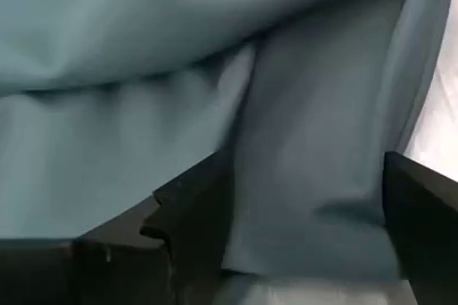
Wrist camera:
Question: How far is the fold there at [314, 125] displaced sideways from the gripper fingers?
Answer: right: 4 millimetres

